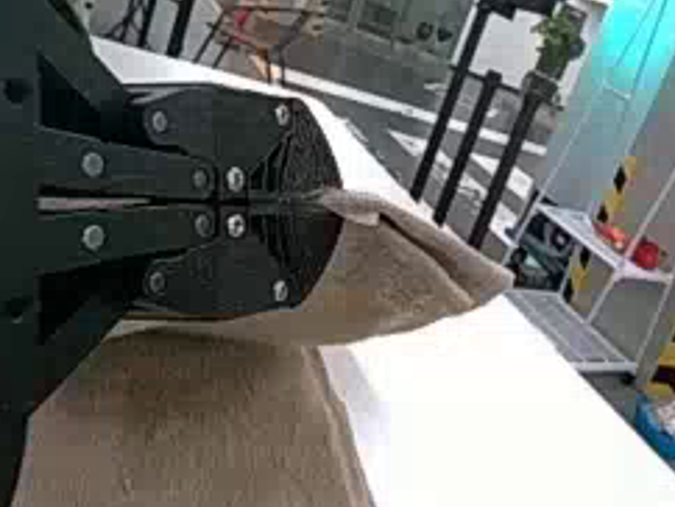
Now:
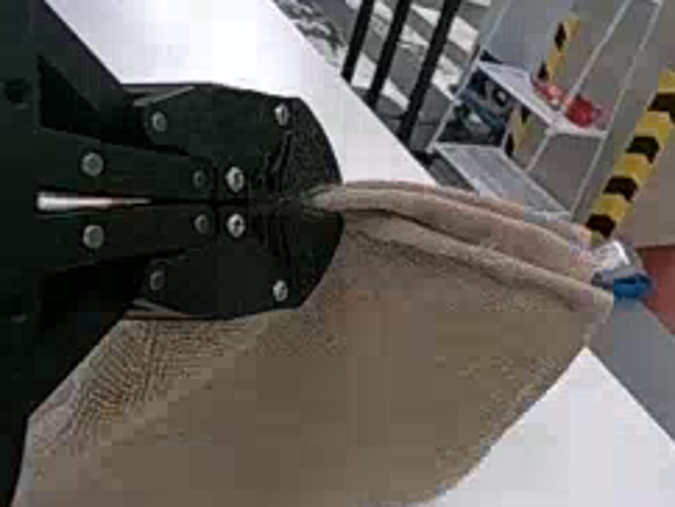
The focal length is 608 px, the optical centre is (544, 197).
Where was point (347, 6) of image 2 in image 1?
[409, 156]
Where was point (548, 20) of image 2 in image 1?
[609, 163]
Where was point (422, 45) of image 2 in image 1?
[479, 191]
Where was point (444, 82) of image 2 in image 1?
[502, 227]
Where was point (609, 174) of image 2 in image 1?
out of view
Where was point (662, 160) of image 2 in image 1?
out of view
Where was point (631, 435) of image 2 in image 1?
out of view
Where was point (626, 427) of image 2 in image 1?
out of view
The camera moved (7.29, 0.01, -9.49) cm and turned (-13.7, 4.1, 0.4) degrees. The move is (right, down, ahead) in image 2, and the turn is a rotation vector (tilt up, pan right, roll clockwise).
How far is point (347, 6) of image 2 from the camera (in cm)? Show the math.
Same point in image 1: (409, 156)
Lens distortion: small
With the camera's turn undone = (409, 156) rotated by (13.7, -4.1, -0.4) degrees = (354, 3)
Parallax in x = 354 - 347 = 7 px, too small to triangulate
Depth ~ 431.5 cm
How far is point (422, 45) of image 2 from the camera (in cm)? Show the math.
Same point in image 1: (479, 191)
Lens distortion: small
With the camera's turn undone = (479, 191) rotated by (13.7, -4.1, -0.4) degrees = (431, 42)
Parallax in x = 431 - 422 = 9 px, too small to triangulate
Depth ~ 417.2 cm
